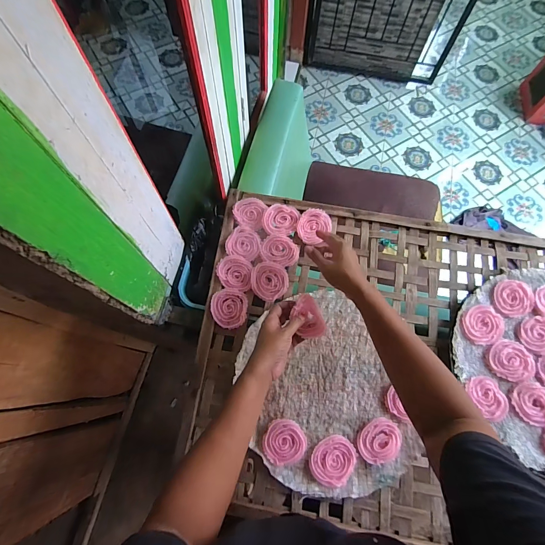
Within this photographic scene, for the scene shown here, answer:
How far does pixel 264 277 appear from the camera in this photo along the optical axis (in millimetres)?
673

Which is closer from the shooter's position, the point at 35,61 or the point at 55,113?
the point at 35,61

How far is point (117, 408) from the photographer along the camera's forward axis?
1.23 metres

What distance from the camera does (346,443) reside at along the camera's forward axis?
587 millimetres

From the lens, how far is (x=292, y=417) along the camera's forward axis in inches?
23.85

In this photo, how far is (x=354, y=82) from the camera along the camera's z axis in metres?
2.21

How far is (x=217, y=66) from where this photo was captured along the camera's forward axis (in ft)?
2.18

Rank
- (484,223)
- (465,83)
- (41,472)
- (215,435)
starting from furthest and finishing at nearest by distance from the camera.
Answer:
(465,83)
(484,223)
(41,472)
(215,435)

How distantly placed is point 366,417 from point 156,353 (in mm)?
1065

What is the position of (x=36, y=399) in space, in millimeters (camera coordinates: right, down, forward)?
(-545, 294, 745)

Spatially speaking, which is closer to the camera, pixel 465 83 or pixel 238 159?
pixel 238 159

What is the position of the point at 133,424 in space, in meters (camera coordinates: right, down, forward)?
(-0.582, 0.639, 1.354)

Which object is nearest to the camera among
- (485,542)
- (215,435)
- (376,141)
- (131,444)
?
(485,542)

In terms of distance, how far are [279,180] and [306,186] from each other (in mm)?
396

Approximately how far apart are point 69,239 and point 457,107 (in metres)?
2.59

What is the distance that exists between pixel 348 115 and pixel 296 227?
1.70 m

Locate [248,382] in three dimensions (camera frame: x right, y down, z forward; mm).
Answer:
(-35, 157, 462)

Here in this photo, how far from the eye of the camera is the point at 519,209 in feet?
6.18

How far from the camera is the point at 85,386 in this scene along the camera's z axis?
37.31 inches

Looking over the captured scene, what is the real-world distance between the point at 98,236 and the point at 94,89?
0.535ft

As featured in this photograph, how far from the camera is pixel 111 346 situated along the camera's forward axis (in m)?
1.04

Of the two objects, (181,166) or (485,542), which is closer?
(485,542)

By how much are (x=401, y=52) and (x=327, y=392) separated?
228.4cm
